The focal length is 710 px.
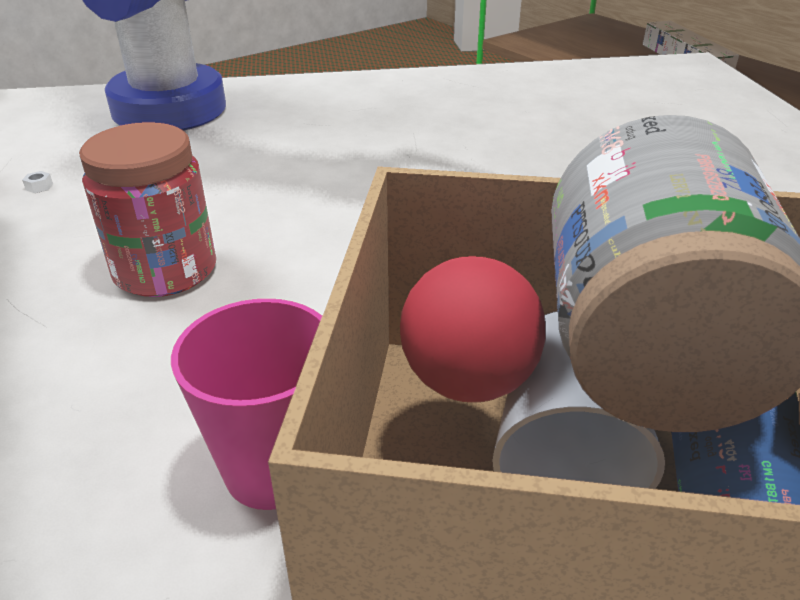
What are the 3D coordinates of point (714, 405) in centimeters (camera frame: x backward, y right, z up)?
(-25.5, 11.4, -3.8)

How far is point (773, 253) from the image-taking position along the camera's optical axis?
223 millimetres

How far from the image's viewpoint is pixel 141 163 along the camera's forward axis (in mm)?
422

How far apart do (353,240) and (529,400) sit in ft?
0.342

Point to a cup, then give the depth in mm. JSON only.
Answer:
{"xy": [244, 369], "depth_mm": 354}

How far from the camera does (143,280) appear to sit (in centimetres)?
46.5

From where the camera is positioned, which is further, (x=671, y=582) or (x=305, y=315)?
(x=305, y=315)

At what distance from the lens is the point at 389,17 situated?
11.273ft

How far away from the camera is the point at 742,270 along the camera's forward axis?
220 millimetres

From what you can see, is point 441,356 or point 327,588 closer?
point 327,588

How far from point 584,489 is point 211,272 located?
361 mm

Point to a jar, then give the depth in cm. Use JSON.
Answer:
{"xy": [676, 277], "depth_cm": 22.4}

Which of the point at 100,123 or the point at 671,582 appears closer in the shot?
the point at 671,582

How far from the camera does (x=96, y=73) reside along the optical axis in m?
2.754

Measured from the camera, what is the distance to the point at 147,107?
677 millimetres

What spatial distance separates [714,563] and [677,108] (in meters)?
0.636

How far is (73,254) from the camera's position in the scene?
523 mm

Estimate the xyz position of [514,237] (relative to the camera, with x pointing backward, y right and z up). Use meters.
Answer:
(-0.378, 0.061, 0.033)

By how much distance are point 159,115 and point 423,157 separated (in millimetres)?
260
